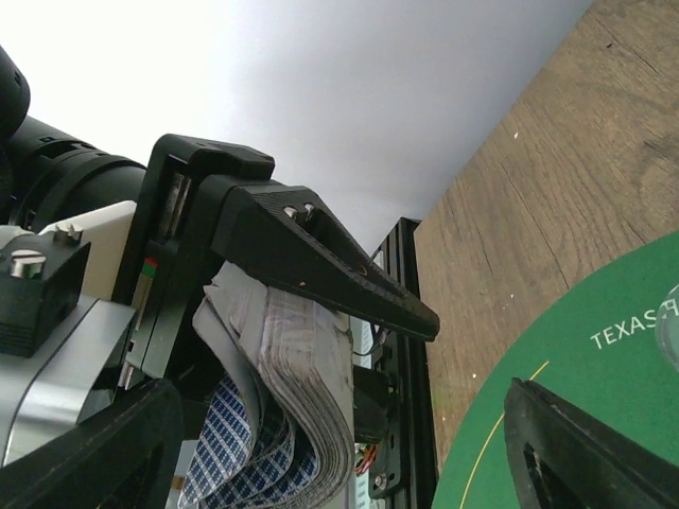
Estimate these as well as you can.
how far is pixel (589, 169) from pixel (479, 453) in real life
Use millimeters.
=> ~245 mm
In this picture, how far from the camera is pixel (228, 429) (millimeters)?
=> ~115 mm
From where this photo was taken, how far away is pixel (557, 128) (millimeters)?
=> ~386 mm
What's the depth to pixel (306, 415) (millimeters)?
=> ~99 mm
